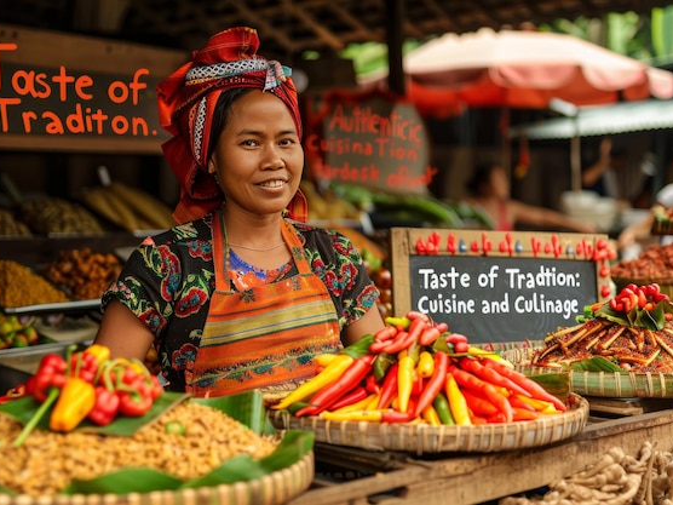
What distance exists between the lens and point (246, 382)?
2.61m

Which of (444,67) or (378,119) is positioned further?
(444,67)

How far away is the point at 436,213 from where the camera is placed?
27.4ft

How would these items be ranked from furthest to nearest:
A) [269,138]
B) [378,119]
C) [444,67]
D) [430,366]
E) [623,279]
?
[444,67] > [378,119] > [623,279] > [269,138] > [430,366]

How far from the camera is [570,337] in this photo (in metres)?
3.11

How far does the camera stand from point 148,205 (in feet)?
20.2

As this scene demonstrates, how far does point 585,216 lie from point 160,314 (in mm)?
9977

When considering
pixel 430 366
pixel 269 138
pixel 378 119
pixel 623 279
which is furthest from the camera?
pixel 378 119

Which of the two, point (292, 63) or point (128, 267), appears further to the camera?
point (292, 63)

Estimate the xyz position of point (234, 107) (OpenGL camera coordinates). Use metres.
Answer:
(-0.29, 0.42, -2.69)

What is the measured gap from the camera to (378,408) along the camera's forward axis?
2257 mm

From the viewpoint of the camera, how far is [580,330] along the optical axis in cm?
312

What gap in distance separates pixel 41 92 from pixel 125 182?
409 centimetres

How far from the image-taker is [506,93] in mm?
9897

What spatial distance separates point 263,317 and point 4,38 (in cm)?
289

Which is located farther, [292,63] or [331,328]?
[292,63]

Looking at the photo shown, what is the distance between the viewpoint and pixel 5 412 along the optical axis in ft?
6.23

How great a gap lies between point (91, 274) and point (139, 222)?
84 cm

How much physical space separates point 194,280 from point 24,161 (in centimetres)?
484

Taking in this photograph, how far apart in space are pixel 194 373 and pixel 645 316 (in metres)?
1.44

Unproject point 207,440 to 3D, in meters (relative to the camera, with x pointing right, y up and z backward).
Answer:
(-0.26, -0.38, -1.89)

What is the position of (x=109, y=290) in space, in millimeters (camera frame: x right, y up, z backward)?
(-619, -102, -2558)

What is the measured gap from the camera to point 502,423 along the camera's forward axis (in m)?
2.18
